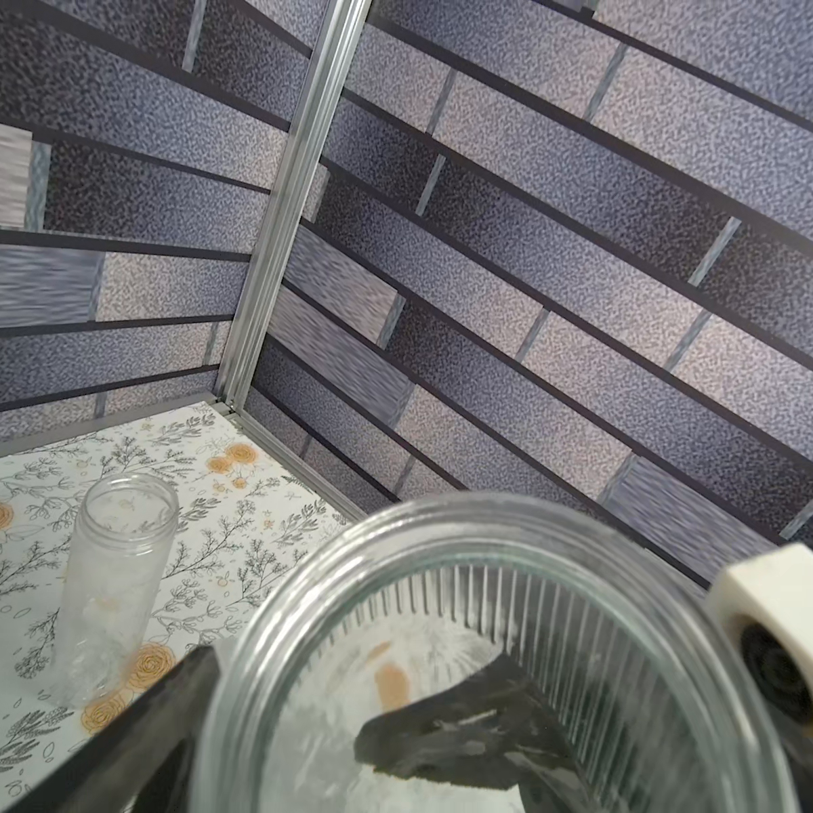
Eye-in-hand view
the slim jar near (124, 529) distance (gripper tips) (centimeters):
26.5
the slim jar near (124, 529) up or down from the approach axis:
down
